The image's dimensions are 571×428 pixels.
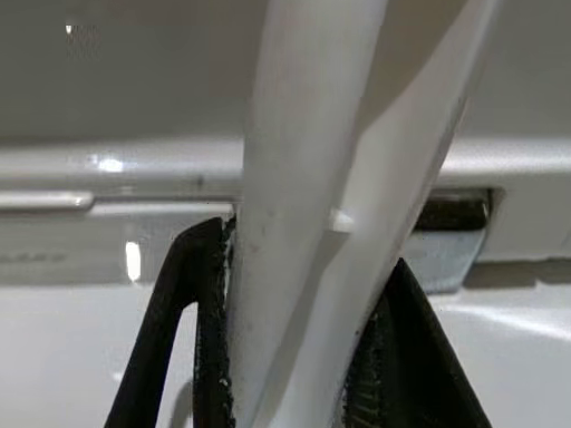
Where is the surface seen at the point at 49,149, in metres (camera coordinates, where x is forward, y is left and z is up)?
(0.140, 0.047, 0.013)

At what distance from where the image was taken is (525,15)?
13.8 centimetres

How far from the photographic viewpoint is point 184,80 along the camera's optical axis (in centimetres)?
13.5

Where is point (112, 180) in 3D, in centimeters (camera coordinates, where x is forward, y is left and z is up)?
(14.3, 3.5, 0.7)

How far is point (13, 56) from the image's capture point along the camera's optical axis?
12.6 cm

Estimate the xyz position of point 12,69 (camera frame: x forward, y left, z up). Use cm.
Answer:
(12.8, 4.9, 2.6)

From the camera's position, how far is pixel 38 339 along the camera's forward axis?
0.161m

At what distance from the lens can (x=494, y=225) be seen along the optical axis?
0.566ft

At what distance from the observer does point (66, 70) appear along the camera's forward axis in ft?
0.426

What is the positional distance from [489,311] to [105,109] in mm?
108

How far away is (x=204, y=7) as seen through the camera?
12.7cm

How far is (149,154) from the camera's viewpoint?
0.468ft

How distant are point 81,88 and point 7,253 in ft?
0.184

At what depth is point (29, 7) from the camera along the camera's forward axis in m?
0.121

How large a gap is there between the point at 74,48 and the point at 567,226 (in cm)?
11.8

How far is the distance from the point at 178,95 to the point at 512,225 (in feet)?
0.276
